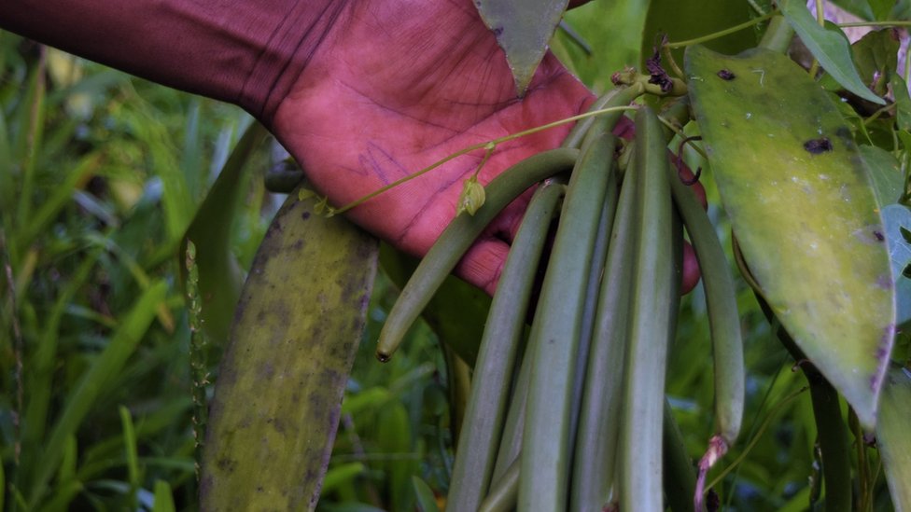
| the large green leaf at (801, 212) tip-to-tip length | 5.1 in |
| the large green leaf at (801, 212) real width | 1.8 in |
| viewer distance to the curved vanilla pod at (499, 352) | 22.3 in |
| the leaf with brown spot at (287, 364) span across | 2.0 in |
